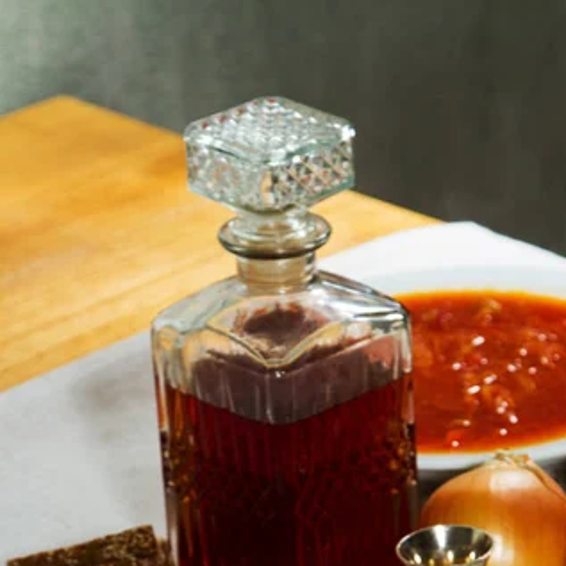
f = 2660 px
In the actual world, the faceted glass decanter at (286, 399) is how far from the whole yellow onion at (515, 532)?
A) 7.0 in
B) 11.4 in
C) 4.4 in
C
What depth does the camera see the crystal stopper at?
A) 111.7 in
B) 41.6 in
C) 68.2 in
B
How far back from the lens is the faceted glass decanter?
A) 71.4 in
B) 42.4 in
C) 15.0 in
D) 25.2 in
B
